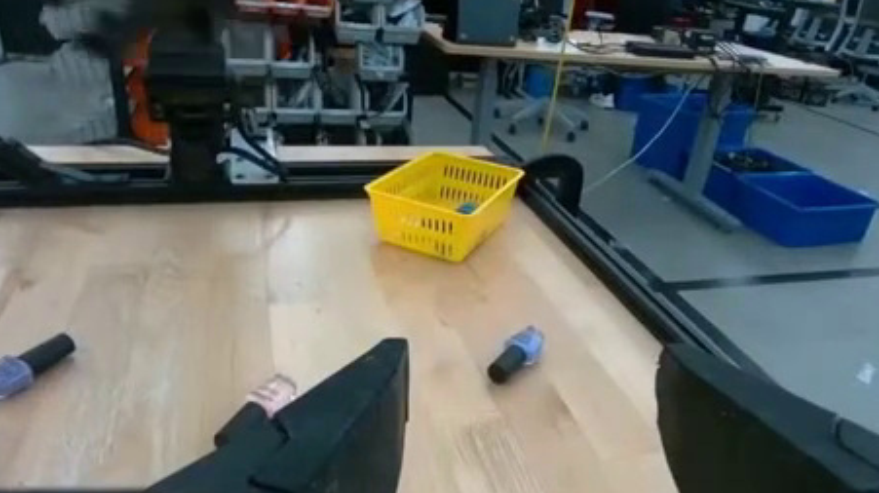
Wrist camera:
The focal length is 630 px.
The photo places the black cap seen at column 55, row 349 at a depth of 40.2 cm.
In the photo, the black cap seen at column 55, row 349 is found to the left of the gripper.
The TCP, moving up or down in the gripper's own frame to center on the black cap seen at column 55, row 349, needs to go 14.0 cm down.
